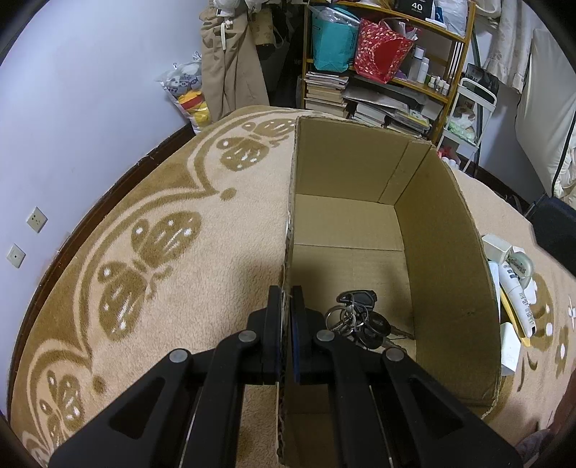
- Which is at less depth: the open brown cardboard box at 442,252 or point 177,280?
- The open brown cardboard box at 442,252.
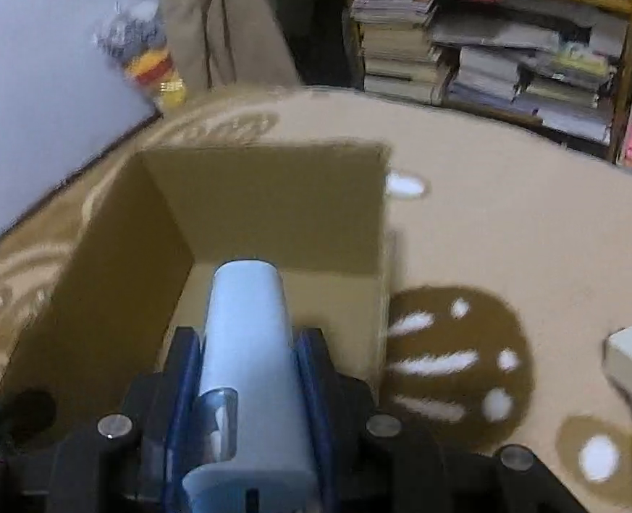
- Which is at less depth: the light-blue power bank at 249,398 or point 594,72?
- The light-blue power bank at 249,398.
